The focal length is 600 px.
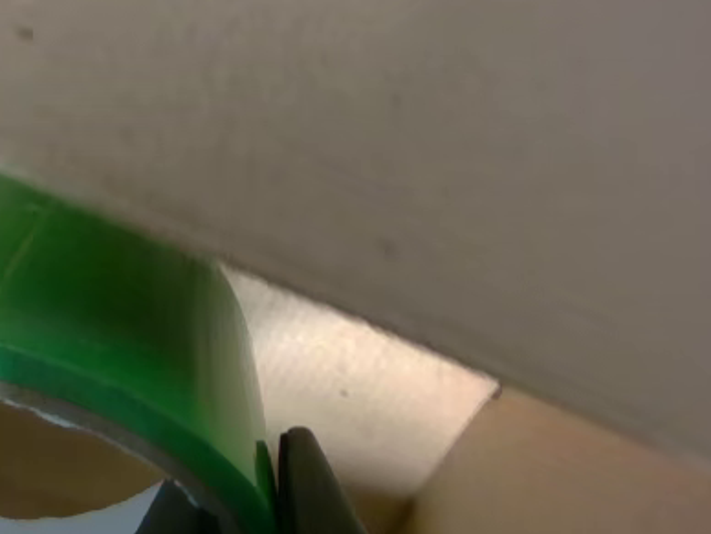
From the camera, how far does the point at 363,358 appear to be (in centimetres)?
17.9

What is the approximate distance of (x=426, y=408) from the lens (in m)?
0.19

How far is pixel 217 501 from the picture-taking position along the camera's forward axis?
0.214ft

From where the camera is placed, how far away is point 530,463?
6.67 inches

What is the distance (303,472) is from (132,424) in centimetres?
2.4

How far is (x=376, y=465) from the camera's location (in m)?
0.20

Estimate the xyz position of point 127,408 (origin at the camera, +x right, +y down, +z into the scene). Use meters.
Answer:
(-0.024, 0.015, 0.061)

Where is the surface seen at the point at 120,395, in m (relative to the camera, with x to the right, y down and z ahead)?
(-0.025, 0.014, 0.060)

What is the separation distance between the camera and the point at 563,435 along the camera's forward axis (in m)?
0.16

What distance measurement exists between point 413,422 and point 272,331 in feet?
0.19

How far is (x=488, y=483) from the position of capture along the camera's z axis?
17.9cm

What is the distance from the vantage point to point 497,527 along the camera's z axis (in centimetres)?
16.9

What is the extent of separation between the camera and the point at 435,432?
196mm

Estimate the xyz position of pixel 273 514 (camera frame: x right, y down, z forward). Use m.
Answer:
(-0.010, 0.029, 0.070)

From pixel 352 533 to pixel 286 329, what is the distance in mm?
110
